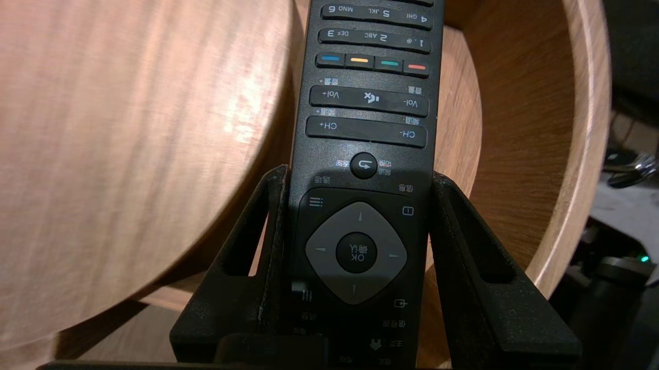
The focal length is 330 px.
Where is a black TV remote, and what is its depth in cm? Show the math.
Pixel: (369, 94)
Endpoints: (291, 175), (430, 186)
Apparent size = sqrt((430 - 291)**2 + (186 - 175)**2) = 139 px
Actual size ~ 3.9 cm
Depth = focal length * actual size / apparent size = 330 * 3.9 / 139 = 9.3 cm
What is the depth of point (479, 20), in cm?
25.7
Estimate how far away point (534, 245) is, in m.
0.192
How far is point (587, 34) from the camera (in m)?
0.178
